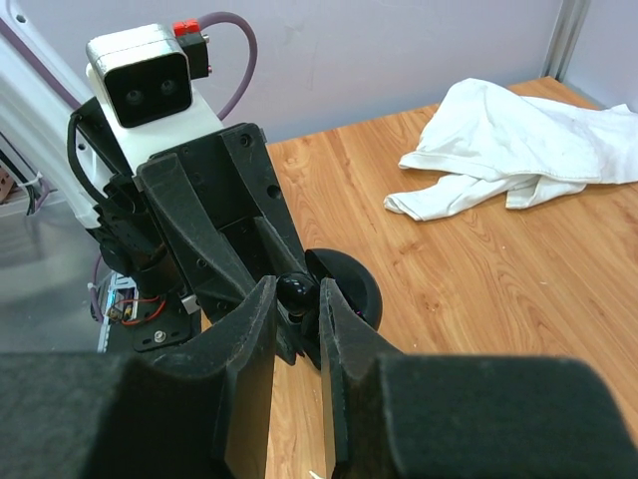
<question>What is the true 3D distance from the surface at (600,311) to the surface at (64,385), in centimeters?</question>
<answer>Best guess: 51.7 cm.</answer>
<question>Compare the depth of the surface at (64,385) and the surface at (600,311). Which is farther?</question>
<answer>The surface at (600,311), I'd say.</answer>
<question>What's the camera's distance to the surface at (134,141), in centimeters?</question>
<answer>Approximately 20.7 cm.</answer>
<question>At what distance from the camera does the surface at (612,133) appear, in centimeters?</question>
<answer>That's 58.4 cm.</answer>
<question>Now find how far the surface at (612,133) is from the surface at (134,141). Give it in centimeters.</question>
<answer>Approximately 67.4 cm.</answer>
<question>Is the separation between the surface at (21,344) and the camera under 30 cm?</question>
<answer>No.</answer>
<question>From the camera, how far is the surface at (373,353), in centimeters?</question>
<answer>Roughly 8.0 cm.</answer>
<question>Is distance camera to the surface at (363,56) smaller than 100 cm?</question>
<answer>Yes.</answer>
